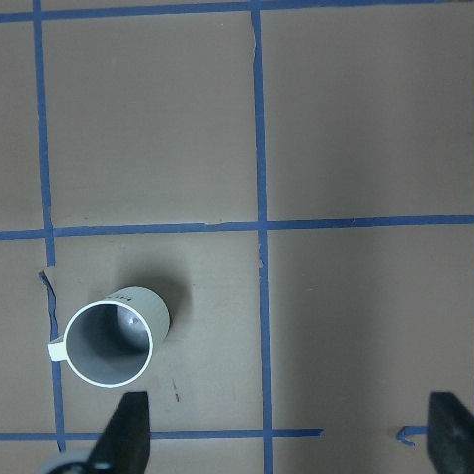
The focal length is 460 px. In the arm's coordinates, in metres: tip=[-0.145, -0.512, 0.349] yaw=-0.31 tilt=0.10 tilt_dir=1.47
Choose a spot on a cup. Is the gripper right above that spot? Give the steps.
Cup: pixel (110, 340)
Going straight down, the gripper lands at: (270, 284)
Gap right in the image ≈ -0.178 m
Gap up in the image ≈ -0.057 m
Image right, in the arm's axes = (cos(yaw), sin(yaw)) = (cos(-0.31), sin(-0.31)) = (0.952, -0.305)
Image up, in the arm's axes = (-sin(yaw), cos(yaw)) = (0.305, 0.952)
Move = gap right × image right + gap up × image up = -0.178 × (0.952, -0.305) + (-0.057) × (0.305, 0.952) = (-0.187, 0.000) m
Goal = tip + move = (-0.145, -0.512) + (-0.187, 0.000) = (-0.332, -0.512) m
Distance to move = √((-0.187)² + 0.000²) = 0.187 m
Lined up (within 0.02 m)? 0.187 ≥ 0.02, so no
